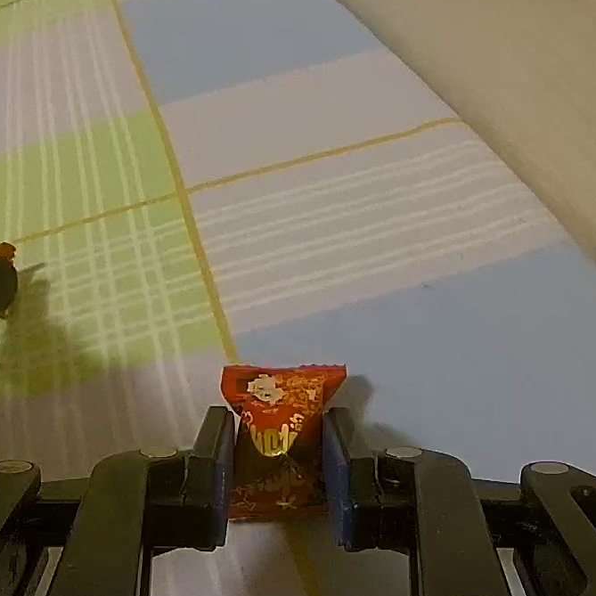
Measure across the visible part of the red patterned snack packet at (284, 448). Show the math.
Physical size ≈ 3.4 cm
Edges: (283, 368), (285, 514)
Size in the image = √((285 - 283)² + (514 - 368)²) = 146 px
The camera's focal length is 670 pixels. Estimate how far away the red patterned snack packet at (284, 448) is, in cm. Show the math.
Depth = focal length × physical size / size in the image = 670 × 3.4 / 146 = 15.6 cm
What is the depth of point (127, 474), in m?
0.089
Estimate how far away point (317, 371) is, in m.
0.155
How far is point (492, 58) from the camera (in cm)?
23.6
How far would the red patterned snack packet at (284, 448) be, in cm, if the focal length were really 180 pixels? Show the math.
Depth = focal length × physical size / size in the image = 180 × 3.4 / 146 = 4.2 cm
